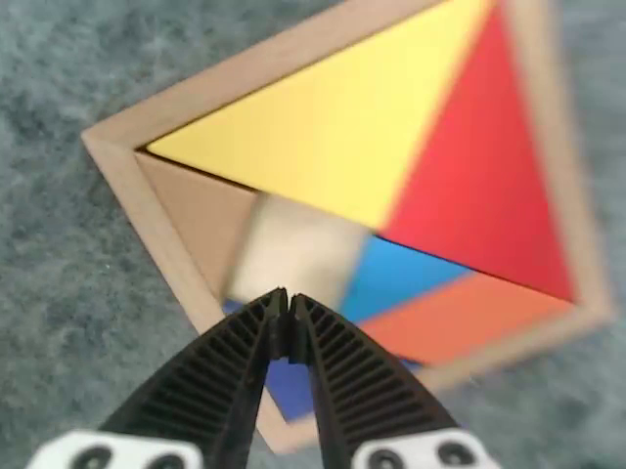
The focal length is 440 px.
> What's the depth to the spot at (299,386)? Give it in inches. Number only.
5.8
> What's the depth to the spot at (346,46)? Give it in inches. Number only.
4.6
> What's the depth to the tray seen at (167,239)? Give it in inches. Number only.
5.2
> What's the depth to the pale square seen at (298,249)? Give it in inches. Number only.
5.3
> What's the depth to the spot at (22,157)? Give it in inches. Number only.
4.9
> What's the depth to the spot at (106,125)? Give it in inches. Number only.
4.8
